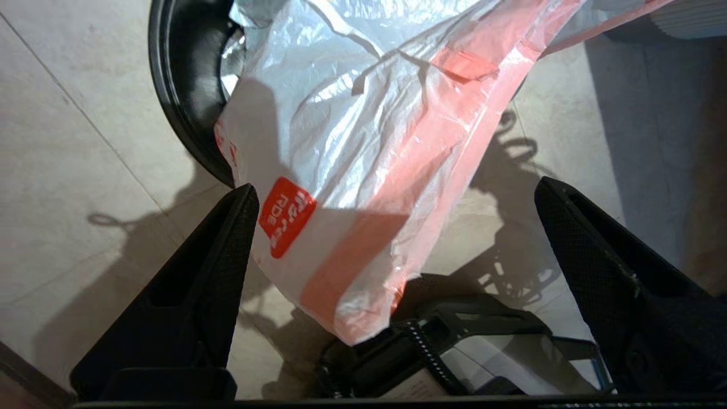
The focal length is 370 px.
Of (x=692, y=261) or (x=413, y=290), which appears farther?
(x=692, y=261)

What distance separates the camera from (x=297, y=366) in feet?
2.313

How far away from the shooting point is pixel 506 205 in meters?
0.742

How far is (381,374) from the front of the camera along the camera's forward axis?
17.95 inches

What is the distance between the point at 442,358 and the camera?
462 millimetres

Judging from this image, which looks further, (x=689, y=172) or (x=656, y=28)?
(x=689, y=172)

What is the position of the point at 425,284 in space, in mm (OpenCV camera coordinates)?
(125, 149, 744)

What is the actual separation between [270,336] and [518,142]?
1.927 ft

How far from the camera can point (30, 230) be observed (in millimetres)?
520

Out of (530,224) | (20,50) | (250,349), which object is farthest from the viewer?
(530,224)

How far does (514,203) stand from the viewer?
0.745 m

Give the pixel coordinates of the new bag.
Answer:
[363,142]

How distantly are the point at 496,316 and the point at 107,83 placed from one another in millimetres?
634

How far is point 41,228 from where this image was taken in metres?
0.523

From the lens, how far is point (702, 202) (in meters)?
0.830

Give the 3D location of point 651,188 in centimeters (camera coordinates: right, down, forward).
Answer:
(61.6, -4.9, 78.3)

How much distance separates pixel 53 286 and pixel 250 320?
0.294 m

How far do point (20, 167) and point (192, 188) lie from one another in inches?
8.45

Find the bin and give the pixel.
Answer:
(187, 96)
